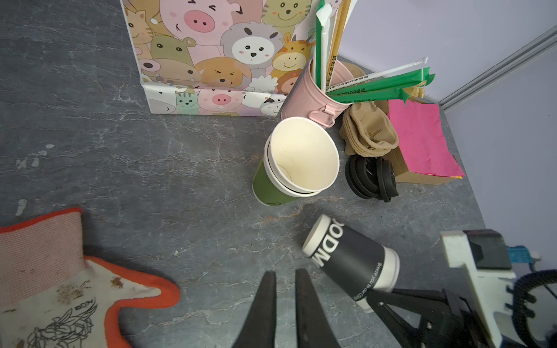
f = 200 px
(1) Does the end effector have to travel left to line up with the top cup located at (302,148)? (yes/no)
Solution: no
(2) how far to strafe and how far to raise or lower to aim at the bag located at (223,54)
Measure in millimeters.
Solution: 66 left; 99 up
(3) how far forward must the claw go to be level with the bag located at (223,54)
Measure in millimeters. Leave out the unit.
Solution: 195
